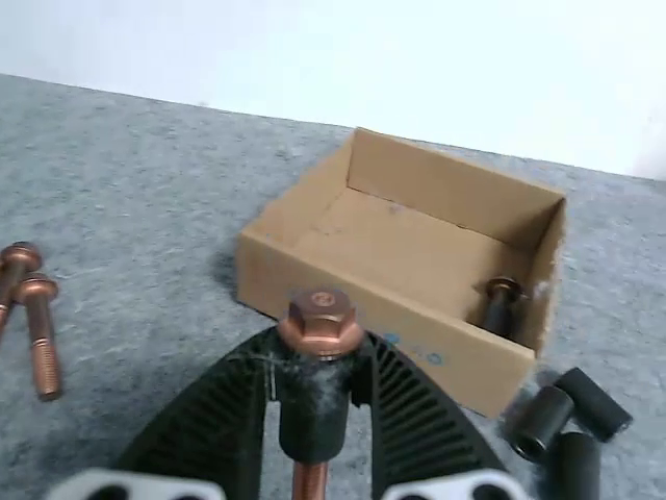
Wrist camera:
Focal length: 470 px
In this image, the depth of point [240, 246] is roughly 240mm.
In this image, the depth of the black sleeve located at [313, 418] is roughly 112mm.
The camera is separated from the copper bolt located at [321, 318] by 107mm.
